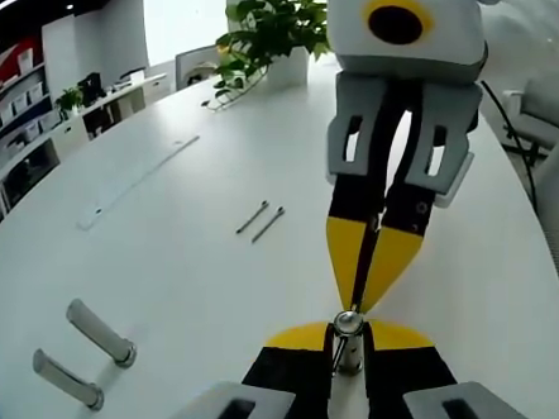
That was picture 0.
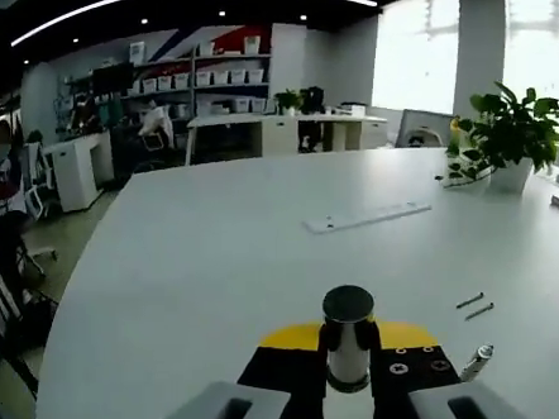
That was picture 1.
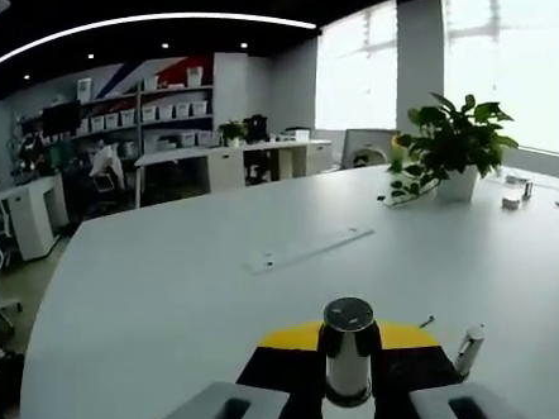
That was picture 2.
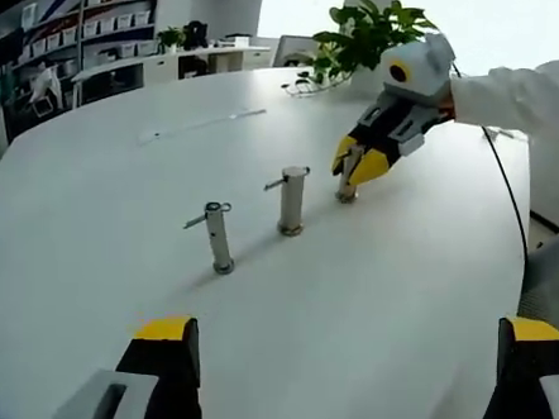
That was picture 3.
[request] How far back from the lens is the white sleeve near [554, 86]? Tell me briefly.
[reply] 16.4cm, roughly.
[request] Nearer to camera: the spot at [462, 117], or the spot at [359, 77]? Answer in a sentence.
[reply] The spot at [462, 117] is closer to the camera.
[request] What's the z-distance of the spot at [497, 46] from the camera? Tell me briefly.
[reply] Roughly 135.1cm.
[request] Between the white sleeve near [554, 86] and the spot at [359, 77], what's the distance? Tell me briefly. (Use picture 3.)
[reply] Around 65.4cm, point to point.
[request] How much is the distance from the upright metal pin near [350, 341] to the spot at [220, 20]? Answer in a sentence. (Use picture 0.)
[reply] I get 335.0cm.
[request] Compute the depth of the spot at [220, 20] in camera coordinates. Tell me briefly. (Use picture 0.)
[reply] Approximately 250.0cm.
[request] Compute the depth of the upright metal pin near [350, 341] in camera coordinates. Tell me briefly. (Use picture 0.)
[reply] Roughly 11.4cm from the viewpoint.
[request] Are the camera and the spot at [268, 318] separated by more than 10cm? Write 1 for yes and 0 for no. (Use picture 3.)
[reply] 1
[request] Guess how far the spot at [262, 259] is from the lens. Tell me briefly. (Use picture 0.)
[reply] 23.6cm or so.
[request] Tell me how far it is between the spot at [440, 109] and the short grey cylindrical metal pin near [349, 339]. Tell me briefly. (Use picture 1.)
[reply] Around 339.7cm.
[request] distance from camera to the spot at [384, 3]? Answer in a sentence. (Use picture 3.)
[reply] Its depth is about 192.7cm.
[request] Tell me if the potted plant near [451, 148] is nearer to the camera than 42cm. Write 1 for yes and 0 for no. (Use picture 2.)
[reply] 0
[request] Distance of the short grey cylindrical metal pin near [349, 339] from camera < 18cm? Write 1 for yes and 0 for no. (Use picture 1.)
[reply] 1
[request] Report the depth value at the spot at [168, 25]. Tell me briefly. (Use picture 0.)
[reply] Estimated at 282.3cm.
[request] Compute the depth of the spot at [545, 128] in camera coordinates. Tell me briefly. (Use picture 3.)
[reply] Roughly 20.0cm.
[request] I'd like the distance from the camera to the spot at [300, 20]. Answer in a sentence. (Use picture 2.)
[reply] It's roughly 340.7cm from the lens.
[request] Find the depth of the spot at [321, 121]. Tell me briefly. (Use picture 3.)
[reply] Roughly 54.8cm.
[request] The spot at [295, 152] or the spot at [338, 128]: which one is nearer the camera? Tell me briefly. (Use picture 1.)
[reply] The spot at [295, 152], I think.
